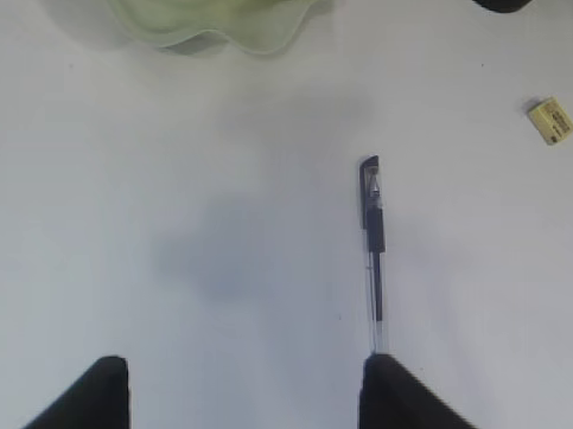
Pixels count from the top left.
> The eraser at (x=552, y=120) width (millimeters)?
Something like 24 mm.
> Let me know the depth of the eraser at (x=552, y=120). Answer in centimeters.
Roughly 45.2 cm from the viewpoint.
